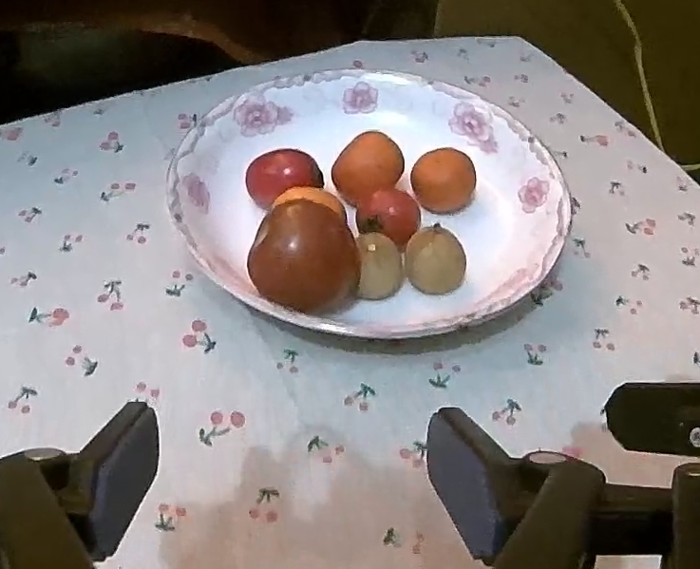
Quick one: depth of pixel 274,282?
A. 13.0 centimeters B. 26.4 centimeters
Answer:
B.
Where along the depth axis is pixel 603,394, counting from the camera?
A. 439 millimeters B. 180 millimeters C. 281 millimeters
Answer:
C.
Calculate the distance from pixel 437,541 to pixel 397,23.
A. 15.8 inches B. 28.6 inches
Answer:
A.
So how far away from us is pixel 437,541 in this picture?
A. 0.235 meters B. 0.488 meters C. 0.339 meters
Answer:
A.
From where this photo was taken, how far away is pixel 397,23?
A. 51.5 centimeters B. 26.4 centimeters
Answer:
A.
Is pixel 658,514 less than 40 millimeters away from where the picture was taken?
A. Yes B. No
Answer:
B.
